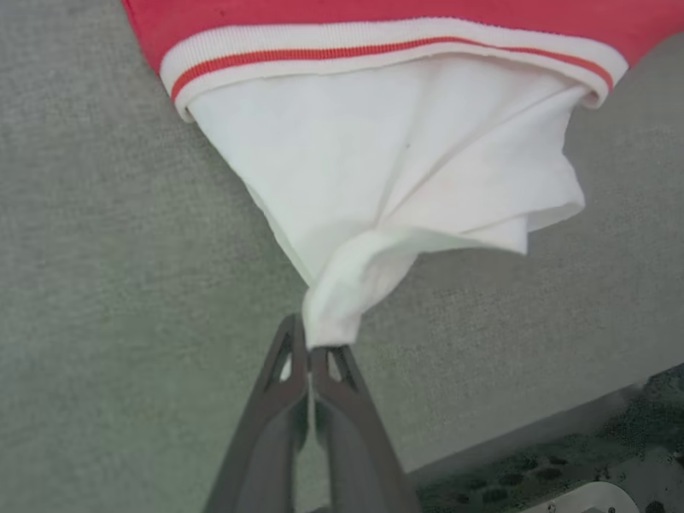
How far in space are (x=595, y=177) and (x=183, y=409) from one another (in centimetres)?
18.4

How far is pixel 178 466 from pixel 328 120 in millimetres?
134

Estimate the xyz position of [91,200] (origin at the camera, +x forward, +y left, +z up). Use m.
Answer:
(0.145, 0.090, 0.020)

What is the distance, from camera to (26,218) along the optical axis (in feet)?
0.462

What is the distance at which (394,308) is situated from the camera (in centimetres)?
16.3

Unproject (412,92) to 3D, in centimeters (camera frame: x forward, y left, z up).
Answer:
(14.3, -2.4, 5.6)

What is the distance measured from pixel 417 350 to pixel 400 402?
21 millimetres

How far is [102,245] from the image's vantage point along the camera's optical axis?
0.474 feet

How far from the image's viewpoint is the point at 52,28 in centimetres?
14.8

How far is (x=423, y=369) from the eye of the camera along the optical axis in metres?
0.168

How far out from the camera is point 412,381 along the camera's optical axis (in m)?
0.167

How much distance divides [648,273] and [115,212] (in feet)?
0.708

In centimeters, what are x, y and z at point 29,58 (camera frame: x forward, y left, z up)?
(14.6, 11.6, 7.4)

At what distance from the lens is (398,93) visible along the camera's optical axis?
0.143m

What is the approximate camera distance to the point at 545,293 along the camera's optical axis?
0.176m

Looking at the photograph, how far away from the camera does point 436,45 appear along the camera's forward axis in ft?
0.468

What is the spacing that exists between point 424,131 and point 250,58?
61mm

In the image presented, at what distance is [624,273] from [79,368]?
217 millimetres
